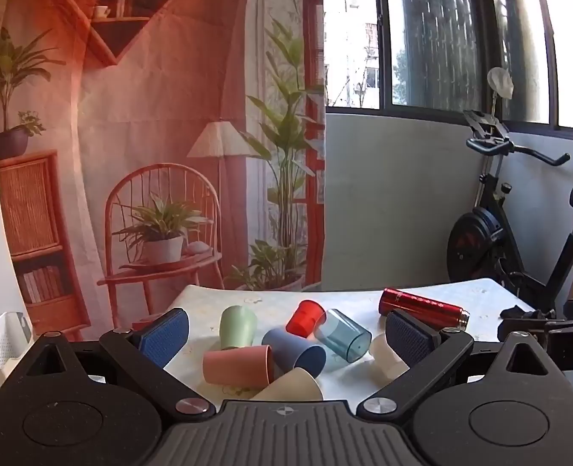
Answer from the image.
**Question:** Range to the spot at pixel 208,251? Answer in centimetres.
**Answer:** 111.8 cm.

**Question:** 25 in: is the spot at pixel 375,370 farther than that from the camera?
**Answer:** No.

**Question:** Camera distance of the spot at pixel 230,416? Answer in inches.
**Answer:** The camera is 2.3 in from the spot at pixel 230,416.

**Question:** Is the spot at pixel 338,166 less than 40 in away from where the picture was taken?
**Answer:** No.

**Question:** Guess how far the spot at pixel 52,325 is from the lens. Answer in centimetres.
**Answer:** I'd estimate 79.4 cm.

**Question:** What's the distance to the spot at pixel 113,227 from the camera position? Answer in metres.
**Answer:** 0.887 m.

